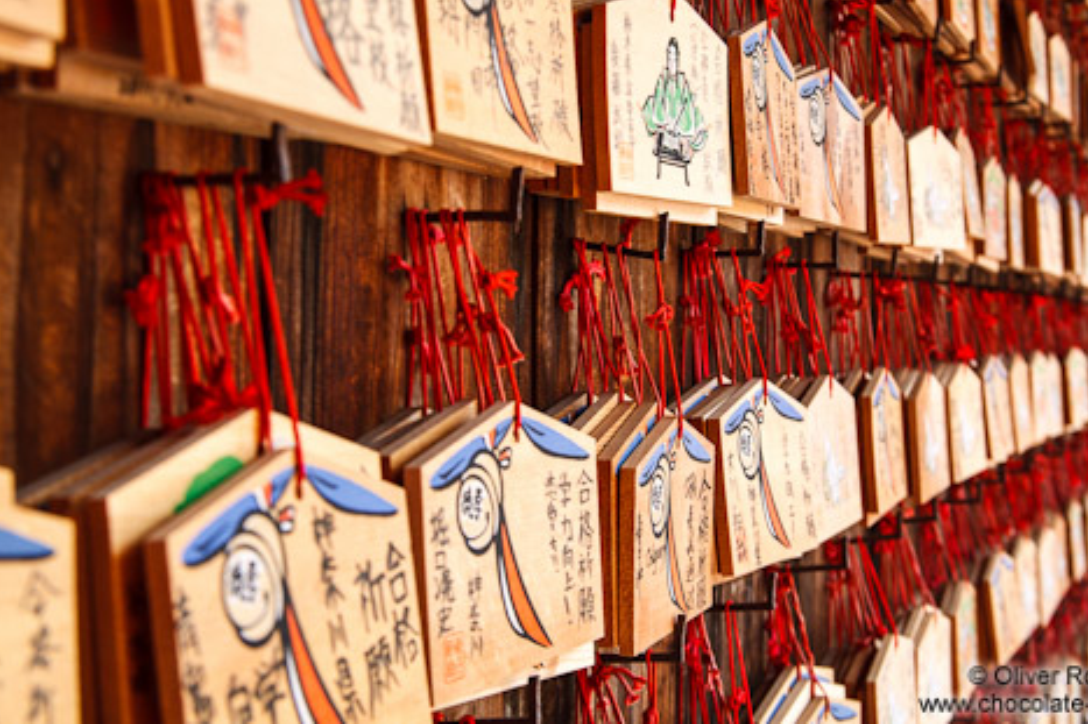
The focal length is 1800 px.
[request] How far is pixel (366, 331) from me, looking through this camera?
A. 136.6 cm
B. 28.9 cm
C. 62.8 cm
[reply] C
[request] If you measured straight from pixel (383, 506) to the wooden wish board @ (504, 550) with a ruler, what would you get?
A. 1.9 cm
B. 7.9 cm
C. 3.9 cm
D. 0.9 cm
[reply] B
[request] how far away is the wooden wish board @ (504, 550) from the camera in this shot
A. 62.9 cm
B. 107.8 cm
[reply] A
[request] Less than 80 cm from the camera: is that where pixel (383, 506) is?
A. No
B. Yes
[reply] B
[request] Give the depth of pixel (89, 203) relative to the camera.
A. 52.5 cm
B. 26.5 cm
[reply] A
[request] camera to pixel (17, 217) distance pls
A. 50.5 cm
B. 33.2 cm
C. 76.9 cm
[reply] A
